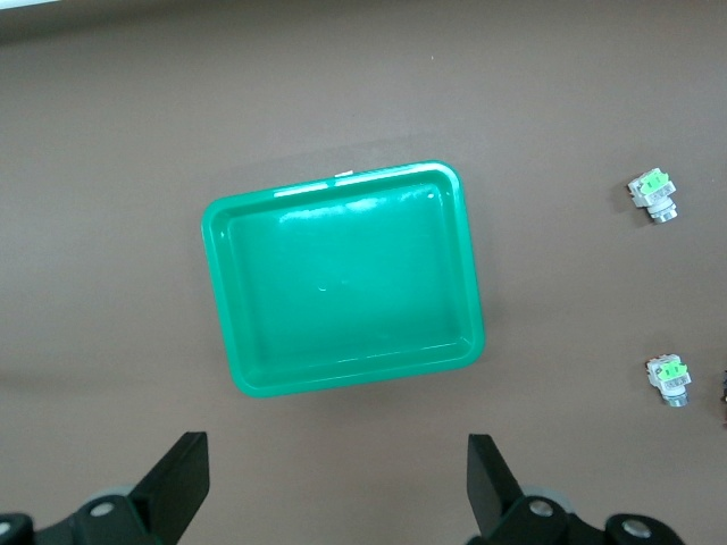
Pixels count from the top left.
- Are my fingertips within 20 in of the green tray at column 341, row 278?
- yes
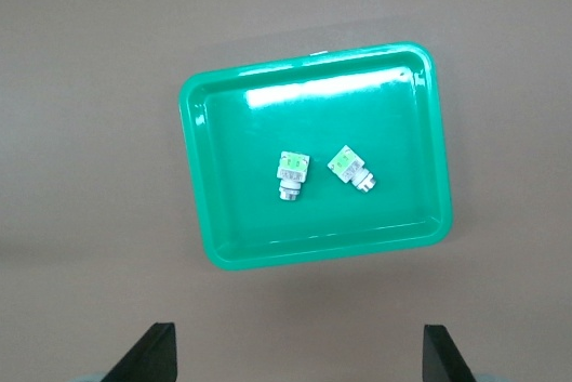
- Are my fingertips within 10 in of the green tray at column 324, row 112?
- no
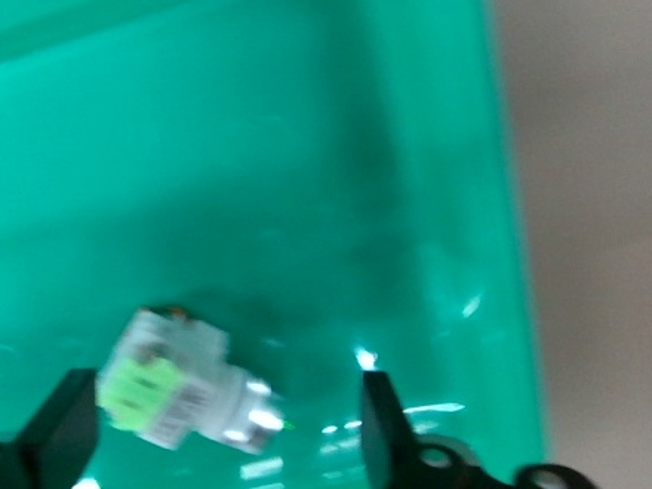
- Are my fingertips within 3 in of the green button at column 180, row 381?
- yes
